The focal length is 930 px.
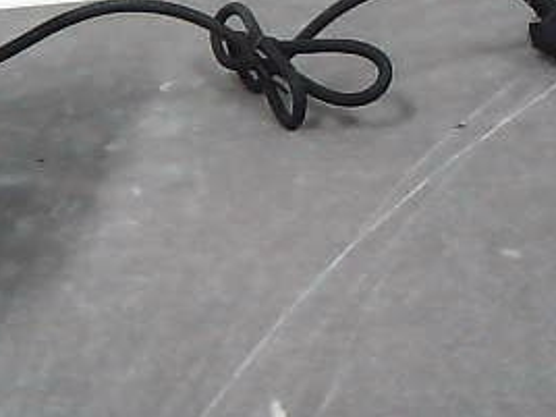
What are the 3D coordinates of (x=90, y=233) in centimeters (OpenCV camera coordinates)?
(-8.7, 1.2, 43.3)

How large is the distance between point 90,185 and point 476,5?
0.31 m

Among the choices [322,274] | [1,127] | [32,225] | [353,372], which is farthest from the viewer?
[1,127]

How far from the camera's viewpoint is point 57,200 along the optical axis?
1.530 feet

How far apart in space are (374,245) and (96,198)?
0.483ft

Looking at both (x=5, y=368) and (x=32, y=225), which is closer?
(x=5, y=368)

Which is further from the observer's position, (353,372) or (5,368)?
(5,368)

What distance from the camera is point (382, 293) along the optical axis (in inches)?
14.36

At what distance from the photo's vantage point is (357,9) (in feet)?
2.17

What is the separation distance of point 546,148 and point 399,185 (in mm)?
76

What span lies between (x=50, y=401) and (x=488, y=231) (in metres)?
0.19

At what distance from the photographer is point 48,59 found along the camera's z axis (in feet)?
2.12

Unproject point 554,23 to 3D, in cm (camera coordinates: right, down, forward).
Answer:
(15.3, -10.1, 52.8)

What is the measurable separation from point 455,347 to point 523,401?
0.04 metres

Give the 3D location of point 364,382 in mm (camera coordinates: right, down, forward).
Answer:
(30, 60, 319)

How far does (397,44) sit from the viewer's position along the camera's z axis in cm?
59.8

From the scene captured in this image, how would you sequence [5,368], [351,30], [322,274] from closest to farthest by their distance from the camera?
[5,368] < [322,274] < [351,30]

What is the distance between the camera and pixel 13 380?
0.34 metres

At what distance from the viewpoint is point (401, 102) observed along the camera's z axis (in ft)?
1.72

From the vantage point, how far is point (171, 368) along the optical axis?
0.34m

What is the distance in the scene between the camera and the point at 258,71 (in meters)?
0.53

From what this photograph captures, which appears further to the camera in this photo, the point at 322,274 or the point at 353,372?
the point at 322,274

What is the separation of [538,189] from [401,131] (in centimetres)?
9.2
